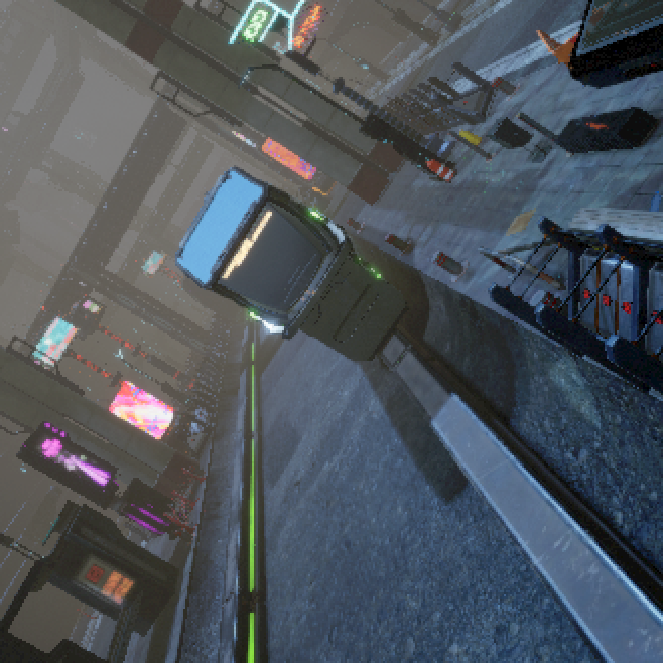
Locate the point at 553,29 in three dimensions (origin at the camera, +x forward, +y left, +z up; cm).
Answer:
(1619, -493, 701)

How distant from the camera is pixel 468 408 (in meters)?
10.0

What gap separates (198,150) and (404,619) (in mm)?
67226

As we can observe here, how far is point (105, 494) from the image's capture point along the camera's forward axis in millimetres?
20316

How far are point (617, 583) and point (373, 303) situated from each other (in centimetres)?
915

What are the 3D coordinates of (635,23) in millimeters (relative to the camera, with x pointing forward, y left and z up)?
(6415, -2642, 2771)

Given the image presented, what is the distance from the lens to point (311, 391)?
21331 mm

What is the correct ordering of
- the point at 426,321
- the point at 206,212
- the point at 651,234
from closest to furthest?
the point at 651,234, the point at 206,212, the point at 426,321

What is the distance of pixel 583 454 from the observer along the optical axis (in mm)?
8299

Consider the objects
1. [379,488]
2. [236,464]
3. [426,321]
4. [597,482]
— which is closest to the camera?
[597,482]

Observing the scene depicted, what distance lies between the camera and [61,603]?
3313cm

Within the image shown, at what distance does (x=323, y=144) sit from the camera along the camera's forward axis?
73.7ft

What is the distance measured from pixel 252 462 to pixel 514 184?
13.2 metres

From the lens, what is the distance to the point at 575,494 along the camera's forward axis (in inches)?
315

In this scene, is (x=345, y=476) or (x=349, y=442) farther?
(x=349, y=442)

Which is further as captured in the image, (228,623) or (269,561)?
(269,561)

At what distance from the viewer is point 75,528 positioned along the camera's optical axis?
55.6 ft

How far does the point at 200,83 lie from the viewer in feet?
70.5

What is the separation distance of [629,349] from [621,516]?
3.11 meters

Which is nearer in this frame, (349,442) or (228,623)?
(228,623)

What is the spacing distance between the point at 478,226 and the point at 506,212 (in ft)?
2.97

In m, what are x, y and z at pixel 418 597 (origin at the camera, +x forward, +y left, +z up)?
(9.73, -1.16, -3.86)

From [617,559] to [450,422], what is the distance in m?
4.12
